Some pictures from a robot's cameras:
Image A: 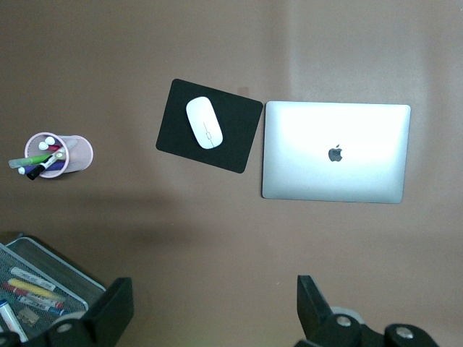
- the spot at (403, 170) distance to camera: 0.595 meters.
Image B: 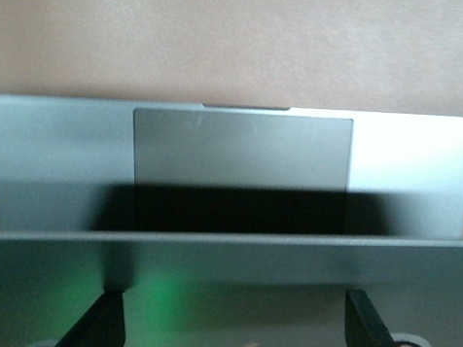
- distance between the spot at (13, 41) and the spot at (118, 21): 0.063 meters.
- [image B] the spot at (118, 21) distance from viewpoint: 0.224 meters.
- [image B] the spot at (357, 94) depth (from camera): 0.234 meters.
